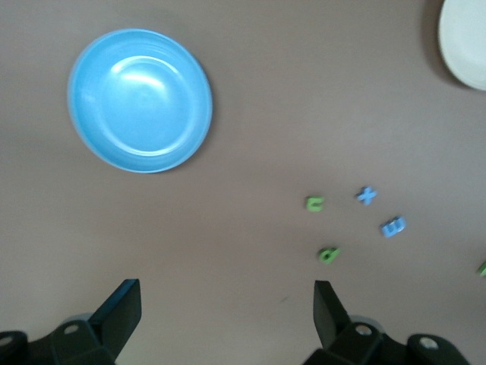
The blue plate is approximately 19.9 centimetres in width.
